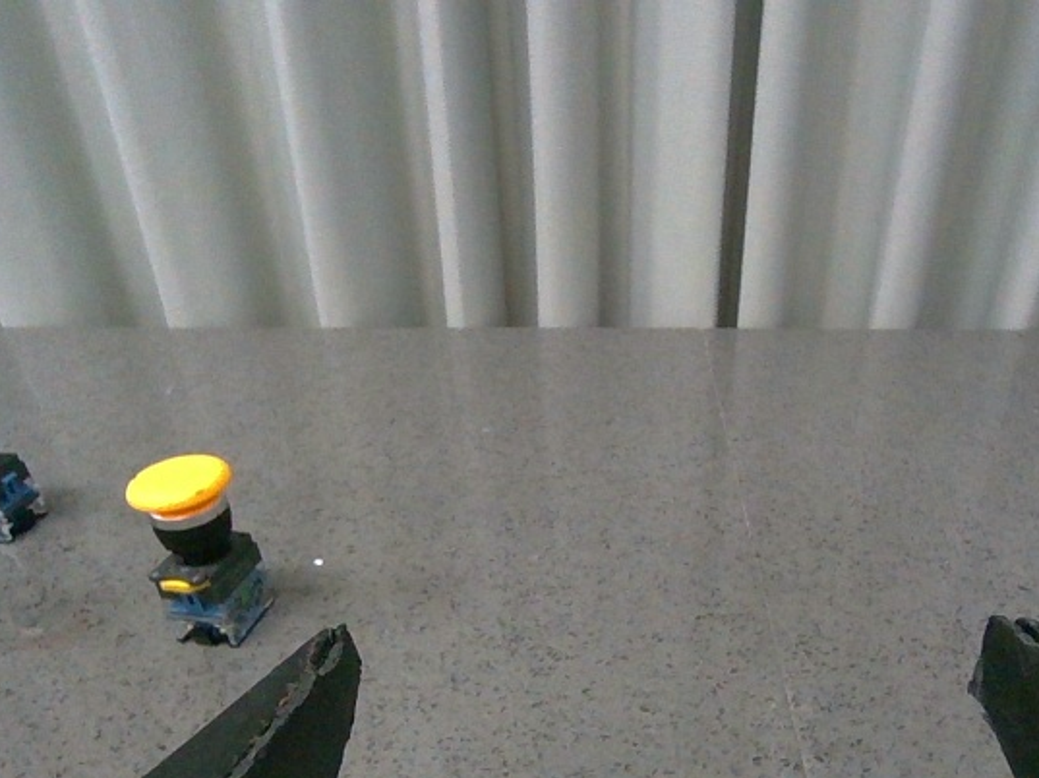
Prompt: To pick up the yellow button near column 184, row 484, how wide is it across?
Response: 3.8 centimeters

Prompt: What's the range from the camera to the yellow button near column 184, row 484?
Response: 30.2 centimeters

